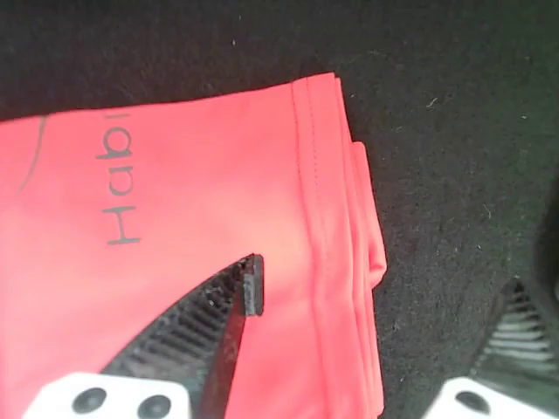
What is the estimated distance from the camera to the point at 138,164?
6.54 inches

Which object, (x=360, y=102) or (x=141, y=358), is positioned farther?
(x=360, y=102)

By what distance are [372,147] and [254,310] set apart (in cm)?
9.6

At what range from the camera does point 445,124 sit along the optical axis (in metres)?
0.171

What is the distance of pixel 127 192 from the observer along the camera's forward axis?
165mm

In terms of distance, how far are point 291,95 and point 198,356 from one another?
11.8cm

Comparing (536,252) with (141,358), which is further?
(536,252)

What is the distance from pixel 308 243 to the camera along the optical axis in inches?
6.38

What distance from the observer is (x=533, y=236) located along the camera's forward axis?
0.174 meters

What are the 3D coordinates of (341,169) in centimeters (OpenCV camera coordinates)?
(2.8, -1.4, 16.4)

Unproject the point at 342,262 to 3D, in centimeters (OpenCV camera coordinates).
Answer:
(2.7, 2.4, 16.0)

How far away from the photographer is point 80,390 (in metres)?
0.074

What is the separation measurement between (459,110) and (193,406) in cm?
15.4

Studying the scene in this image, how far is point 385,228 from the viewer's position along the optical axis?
18.1cm

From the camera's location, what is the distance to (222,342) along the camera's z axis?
92 mm

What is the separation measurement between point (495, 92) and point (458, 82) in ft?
0.051

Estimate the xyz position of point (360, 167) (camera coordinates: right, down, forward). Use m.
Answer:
(0.038, -0.016, 0.175)

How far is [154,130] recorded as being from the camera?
168 mm

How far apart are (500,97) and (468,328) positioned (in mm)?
104

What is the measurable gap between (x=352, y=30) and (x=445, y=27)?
0.125 ft

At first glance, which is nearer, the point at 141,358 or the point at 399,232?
the point at 141,358
